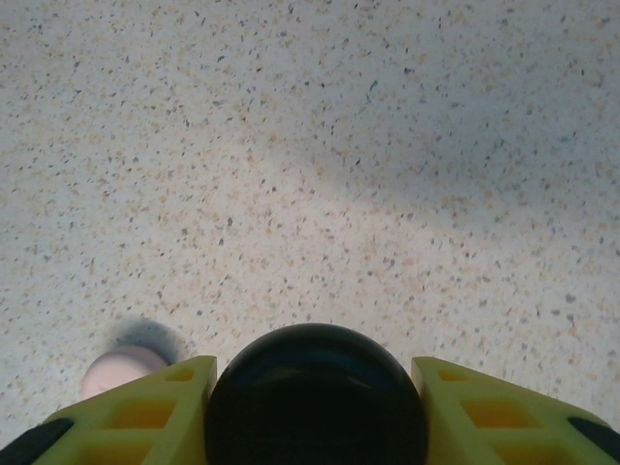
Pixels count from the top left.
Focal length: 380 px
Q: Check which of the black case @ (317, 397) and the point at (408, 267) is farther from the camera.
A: The point at (408, 267)
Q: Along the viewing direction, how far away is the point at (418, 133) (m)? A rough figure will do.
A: 0.19 m
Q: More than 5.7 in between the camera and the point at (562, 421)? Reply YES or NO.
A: NO
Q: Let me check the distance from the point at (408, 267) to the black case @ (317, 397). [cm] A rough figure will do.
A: 12 cm
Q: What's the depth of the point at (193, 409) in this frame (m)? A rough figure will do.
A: 0.07 m
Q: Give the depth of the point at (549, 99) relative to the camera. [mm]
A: 180 mm
